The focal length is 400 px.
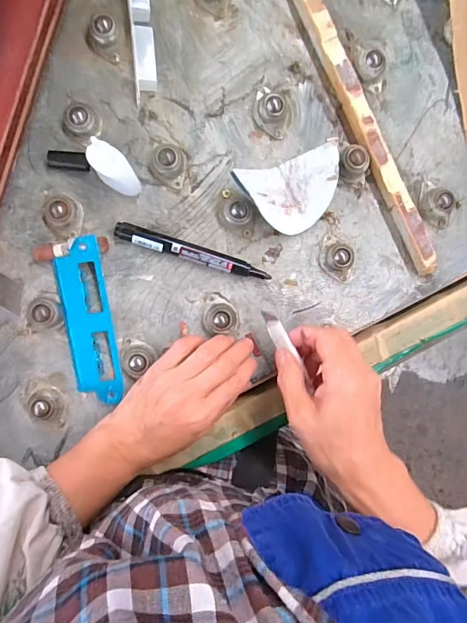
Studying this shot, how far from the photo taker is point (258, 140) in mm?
353

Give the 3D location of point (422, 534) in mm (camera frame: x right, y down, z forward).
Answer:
(129, 153, 270)

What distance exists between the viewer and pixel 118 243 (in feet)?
1.122

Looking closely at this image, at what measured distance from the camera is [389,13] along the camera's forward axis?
36.3 centimetres

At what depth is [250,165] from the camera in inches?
13.95

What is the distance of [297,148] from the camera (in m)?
0.356

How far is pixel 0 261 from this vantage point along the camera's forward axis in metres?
0.334

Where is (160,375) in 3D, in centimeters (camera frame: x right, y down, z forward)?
(-5.8, 5.1, 31.3)

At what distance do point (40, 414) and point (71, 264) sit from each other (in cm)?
12.5

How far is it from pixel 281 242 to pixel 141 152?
0.478 feet

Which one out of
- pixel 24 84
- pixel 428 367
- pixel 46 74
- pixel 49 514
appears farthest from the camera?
pixel 428 367

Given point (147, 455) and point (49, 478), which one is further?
point (147, 455)

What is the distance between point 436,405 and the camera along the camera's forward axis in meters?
1.309

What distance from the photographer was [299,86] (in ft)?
1.166

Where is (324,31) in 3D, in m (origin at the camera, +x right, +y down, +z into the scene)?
(0.079, -0.243, 0.343)

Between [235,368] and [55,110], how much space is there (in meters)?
0.264

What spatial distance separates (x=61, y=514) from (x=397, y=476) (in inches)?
9.25

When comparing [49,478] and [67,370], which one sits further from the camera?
[67,370]

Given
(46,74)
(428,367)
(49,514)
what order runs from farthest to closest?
(428,367) > (46,74) > (49,514)

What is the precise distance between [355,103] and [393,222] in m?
0.110

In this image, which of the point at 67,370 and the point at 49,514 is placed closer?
the point at 49,514

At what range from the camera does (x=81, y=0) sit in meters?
0.338

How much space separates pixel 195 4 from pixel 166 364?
0.311 meters
